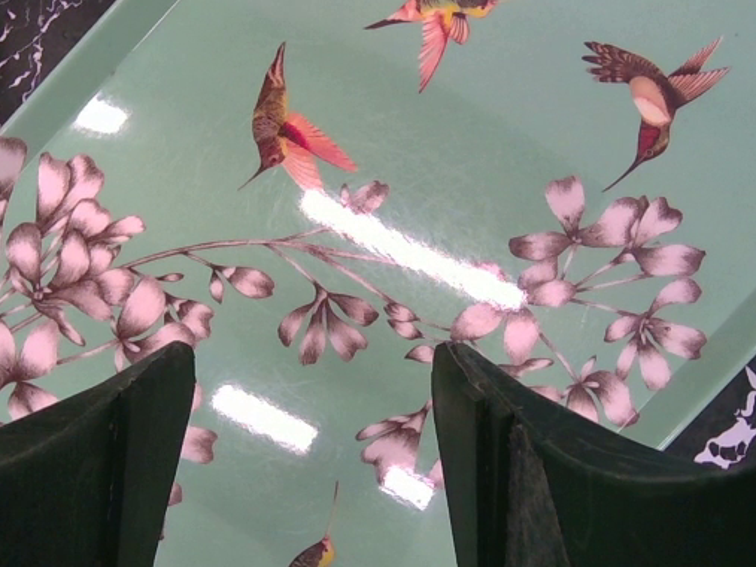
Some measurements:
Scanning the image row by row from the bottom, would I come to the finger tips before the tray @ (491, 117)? yes
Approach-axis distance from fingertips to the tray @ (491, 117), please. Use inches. roughly 5.7 in
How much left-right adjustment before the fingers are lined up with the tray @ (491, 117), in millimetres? right by 77 mm
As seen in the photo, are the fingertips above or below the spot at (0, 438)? above
